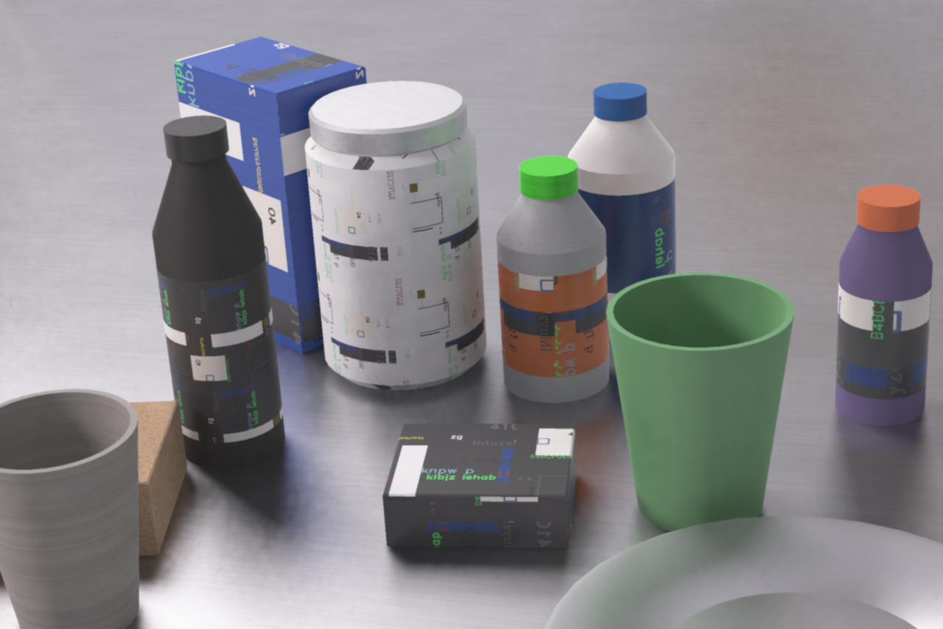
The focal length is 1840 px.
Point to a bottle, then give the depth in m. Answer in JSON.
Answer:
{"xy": [628, 185], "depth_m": 1.024}

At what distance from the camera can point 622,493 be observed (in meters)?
0.878

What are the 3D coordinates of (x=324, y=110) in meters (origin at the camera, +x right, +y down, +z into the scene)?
(-0.076, -0.106, 0.958)

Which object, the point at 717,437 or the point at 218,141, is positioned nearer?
the point at 717,437

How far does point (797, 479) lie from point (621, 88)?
0.881ft

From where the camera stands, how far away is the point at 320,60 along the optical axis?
1.021 meters

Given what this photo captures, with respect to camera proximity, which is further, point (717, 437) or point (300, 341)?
point (300, 341)

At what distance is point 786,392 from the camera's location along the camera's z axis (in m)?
0.964

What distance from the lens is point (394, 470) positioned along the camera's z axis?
0.853 metres

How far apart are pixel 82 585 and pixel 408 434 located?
18.3 cm

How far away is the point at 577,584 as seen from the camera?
782 millimetres

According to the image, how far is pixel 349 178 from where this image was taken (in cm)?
93.7

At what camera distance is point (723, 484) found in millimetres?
826

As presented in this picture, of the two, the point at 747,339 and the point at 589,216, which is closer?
the point at 747,339

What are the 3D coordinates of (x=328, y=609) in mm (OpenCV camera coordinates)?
(-62, 128, 802)

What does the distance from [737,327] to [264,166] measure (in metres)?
0.289

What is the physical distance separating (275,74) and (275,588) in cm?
31.3

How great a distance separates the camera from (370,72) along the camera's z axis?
4.970ft
